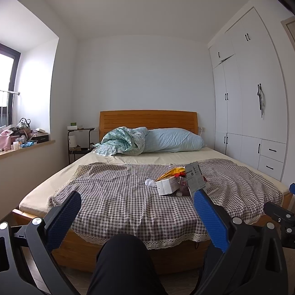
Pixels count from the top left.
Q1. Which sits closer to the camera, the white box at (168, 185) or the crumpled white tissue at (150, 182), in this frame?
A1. The nearer one is the white box.

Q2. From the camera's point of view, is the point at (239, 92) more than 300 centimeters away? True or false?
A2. false

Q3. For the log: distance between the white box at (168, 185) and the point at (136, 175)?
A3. Looks like 34.7 centimeters.

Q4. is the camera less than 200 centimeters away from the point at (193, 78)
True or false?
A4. false

